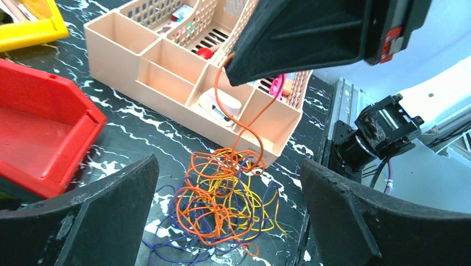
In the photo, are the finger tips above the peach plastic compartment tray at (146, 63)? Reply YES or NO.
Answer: NO.
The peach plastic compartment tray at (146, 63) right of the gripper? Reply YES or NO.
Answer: NO.
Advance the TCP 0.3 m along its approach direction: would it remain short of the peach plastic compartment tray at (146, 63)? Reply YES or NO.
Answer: NO.
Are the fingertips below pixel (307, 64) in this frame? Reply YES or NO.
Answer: YES.
